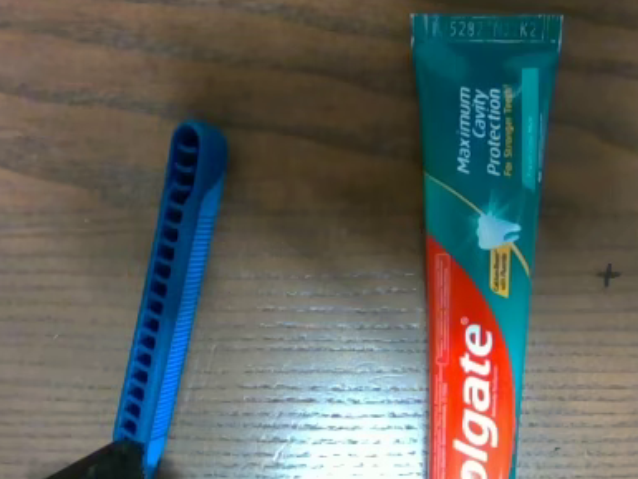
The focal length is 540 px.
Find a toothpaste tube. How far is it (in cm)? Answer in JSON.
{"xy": [486, 57], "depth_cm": 11.9}
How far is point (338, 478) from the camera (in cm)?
14.4
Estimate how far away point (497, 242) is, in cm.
11.8
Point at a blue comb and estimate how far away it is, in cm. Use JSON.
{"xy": [188, 198], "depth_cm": 12.4}
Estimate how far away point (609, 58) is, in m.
0.129
